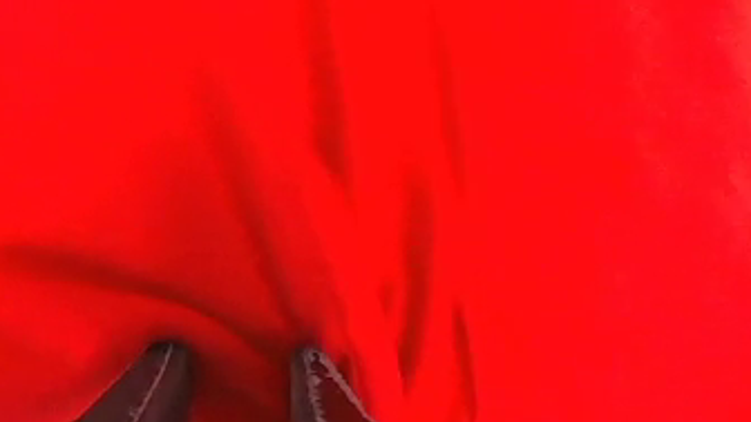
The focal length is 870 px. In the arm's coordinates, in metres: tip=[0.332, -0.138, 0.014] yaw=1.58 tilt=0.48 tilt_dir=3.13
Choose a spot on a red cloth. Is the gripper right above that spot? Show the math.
Red cloth: at (273, 10)
Spot straight below the gripper: (239, 360)
Offset right in the picture ≈ 0.006 m
Offset up in the picture ≈ 0.059 m
Picture right, in the arm's axes = (cos(yaw), sin(yaw)) = (cos(1.58), sin(1.58)) = (-0.009, 1.000)
Picture up, in the arm's axes = (-sin(yaw), cos(yaw)) = (-1.000, -0.009)
Move = offset right * picture right + offset up * picture up = 0.006 * (-0.009, 1.000) + 0.059 * (-1.000, -0.009) = (-0.059, 0.005) m
Target = tip + move = (0.332, -0.138) + (-0.059, 0.005) = (0.273, -0.133) m
Distance to move = sqrt((-0.059)^2 + 0.005^2) = 0.059 m
Lined up (within 0.02 m)? 0.059 >= 0.02, so no
